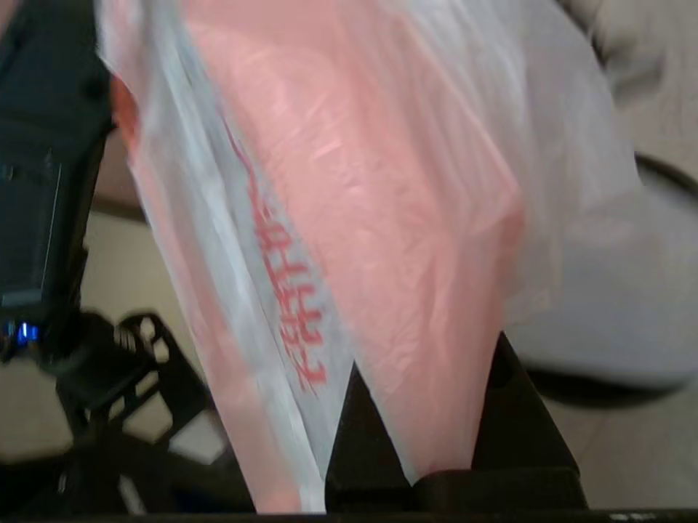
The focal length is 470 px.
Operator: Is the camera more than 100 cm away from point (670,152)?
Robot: no
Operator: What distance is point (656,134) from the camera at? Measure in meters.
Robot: approx. 0.658 m
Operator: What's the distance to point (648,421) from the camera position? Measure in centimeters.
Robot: approx. 59.9 cm
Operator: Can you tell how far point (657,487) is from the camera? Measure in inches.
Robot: approx. 22.8 in
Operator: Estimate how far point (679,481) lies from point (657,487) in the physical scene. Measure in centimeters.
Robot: approx. 2.7 cm
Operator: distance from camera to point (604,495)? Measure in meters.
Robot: approx. 0.619 m
